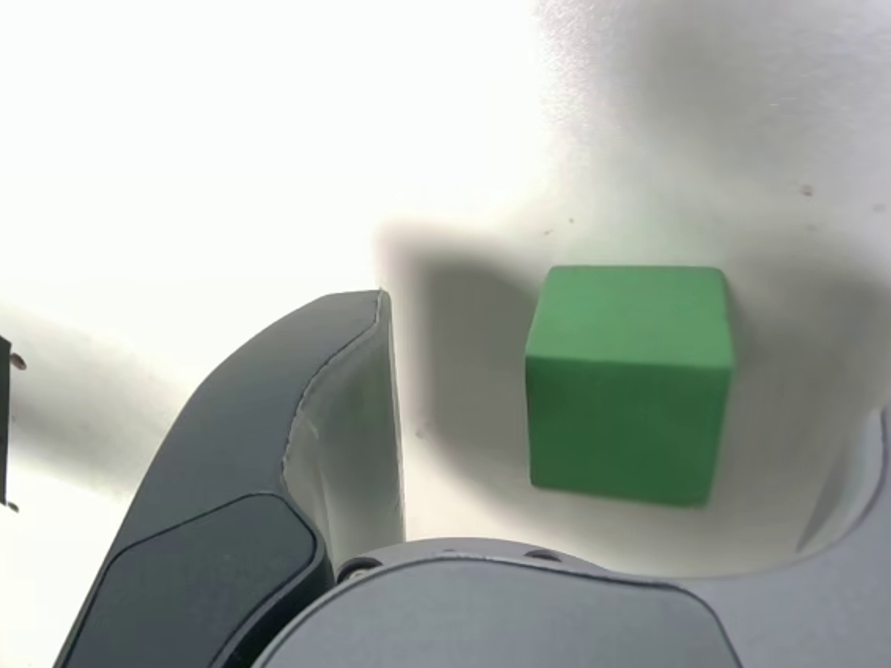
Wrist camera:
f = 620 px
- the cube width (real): 39 mm.
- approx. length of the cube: 55 mm.
